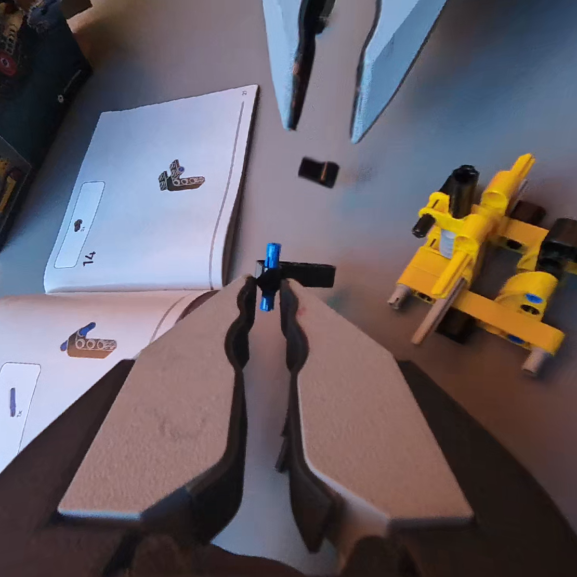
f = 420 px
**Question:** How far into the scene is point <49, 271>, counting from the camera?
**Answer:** 0.212 meters

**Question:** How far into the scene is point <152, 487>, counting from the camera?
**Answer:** 0.064 meters

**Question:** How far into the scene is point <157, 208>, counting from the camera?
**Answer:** 0.214 meters

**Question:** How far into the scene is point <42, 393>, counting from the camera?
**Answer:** 0.143 meters

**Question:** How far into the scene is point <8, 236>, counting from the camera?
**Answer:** 0.241 meters

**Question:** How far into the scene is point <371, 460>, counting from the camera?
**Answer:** 0.071 meters

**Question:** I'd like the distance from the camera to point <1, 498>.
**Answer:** 0.062 meters

